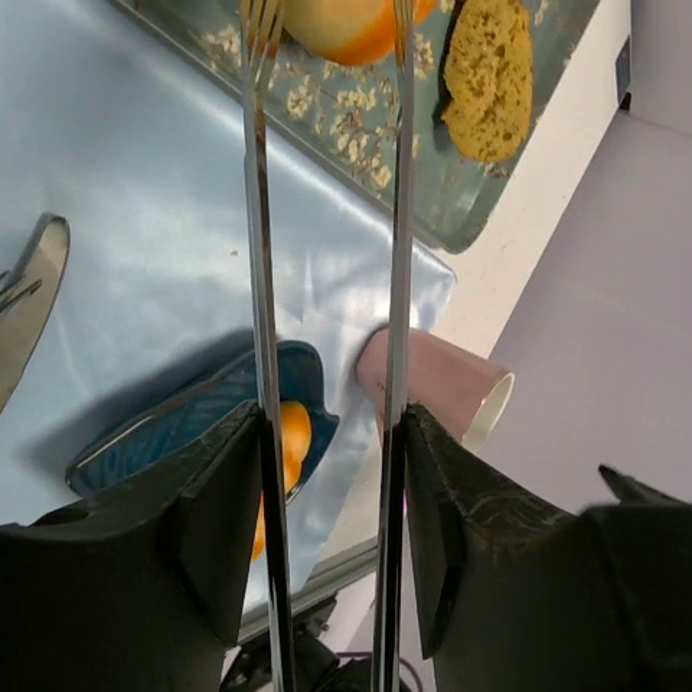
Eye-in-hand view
From the wrist camera, does the blue shell-shaped plate at 173,424 show up left or right of the gripper?
left
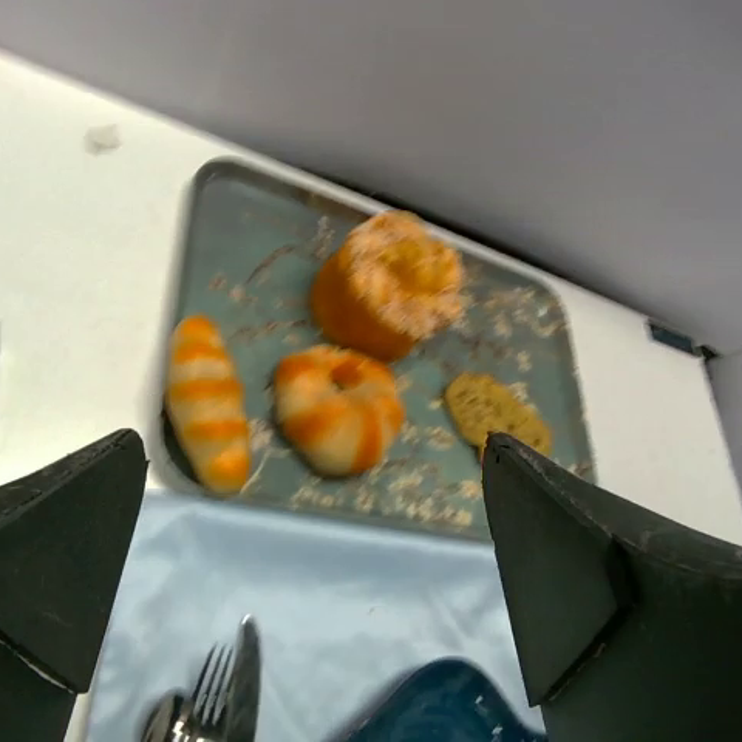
From the wrist camera, does the blue shell-shaped plate at 445,702 show up left or right of the gripper?
right
